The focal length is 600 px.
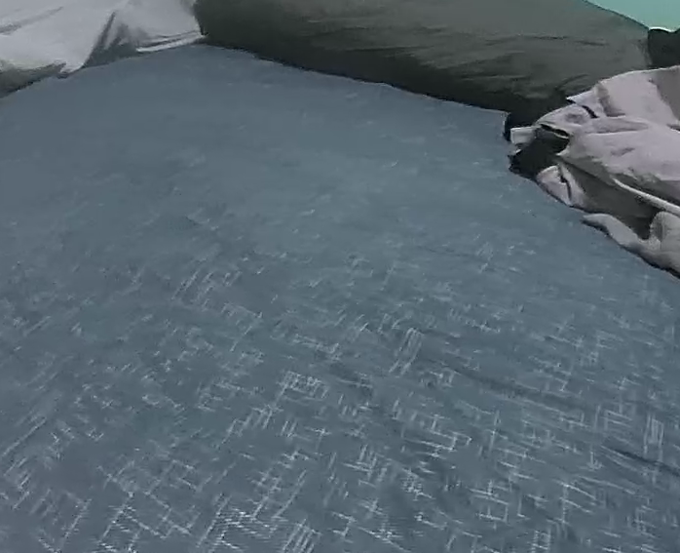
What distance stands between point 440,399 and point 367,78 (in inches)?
25.76

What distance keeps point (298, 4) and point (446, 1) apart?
8.36 inches

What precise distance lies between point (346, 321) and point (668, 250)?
30.0cm

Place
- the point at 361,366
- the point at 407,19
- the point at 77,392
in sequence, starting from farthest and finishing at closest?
the point at 407,19, the point at 361,366, the point at 77,392

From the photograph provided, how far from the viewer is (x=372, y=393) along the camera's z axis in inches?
11.22

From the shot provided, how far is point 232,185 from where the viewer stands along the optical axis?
48.7 centimetres

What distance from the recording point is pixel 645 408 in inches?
11.78

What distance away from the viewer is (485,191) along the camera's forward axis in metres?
0.551

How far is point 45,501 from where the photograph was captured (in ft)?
0.689

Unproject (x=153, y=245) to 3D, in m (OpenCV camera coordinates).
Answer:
(-0.125, -0.026, 0.391)

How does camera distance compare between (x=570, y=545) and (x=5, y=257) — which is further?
(x=5, y=257)

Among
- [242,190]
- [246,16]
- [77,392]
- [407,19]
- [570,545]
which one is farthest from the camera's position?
[246,16]

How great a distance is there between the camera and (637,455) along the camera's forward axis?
0.870ft

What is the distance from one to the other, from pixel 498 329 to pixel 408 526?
164mm

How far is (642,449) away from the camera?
10.63 inches

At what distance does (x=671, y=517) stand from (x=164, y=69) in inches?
33.16

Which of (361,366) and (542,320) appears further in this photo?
(542,320)

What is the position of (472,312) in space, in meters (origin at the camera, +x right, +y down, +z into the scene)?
(0.080, 0.022, 0.362)

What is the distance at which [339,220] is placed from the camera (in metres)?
0.450

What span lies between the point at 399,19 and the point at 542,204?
406 millimetres

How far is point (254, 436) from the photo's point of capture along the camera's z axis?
25.3 cm

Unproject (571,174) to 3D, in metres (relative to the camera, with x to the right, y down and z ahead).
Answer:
(0.221, -0.110, 0.565)

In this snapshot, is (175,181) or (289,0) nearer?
(175,181)
